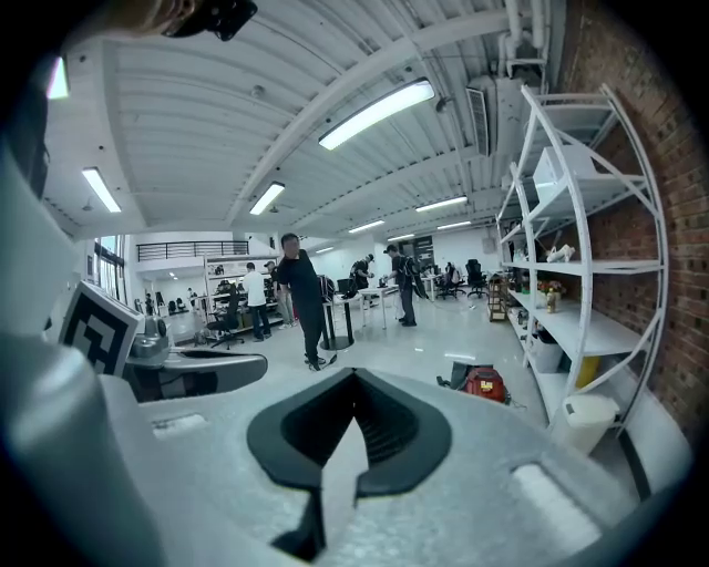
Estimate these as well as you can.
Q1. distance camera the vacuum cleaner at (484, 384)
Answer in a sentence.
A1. The distance from the camera to the vacuum cleaner at (484, 384) is 2 ft.

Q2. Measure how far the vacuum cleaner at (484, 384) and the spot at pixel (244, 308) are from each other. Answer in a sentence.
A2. As the crow flies, the vacuum cleaner at (484, 384) to the spot at pixel (244, 308) is 13 ft.

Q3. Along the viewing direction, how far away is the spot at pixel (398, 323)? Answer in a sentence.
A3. The estimated depth of the spot at pixel (398, 323) from the camera is 11 ft.

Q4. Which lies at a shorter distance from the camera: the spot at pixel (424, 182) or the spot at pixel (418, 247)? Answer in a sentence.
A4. Of the spot at pixel (424, 182) and the spot at pixel (418, 247), the lower depth value goes to the spot at pixel (424, 182).

